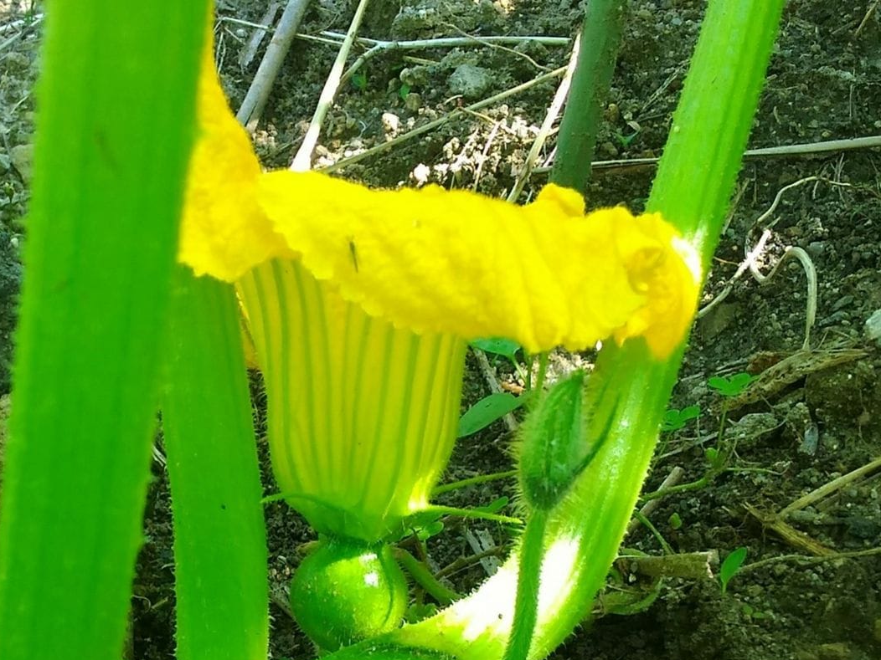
length estimate for the yellow flower petal at (489, 262) (centimeters) = 8.9
farther from lens, the small green fruit at (347, 593) or the yellow flower petal at (489, 262) = small green fruit
the ribbed flower tube at (349, 401) breadth (centimeters) = 5.0
the small green fruit at (347, 593) - width (centimeters) = 2.8
viewer distance to the ridged stem at (214, 507) (centimeters) = 39.4
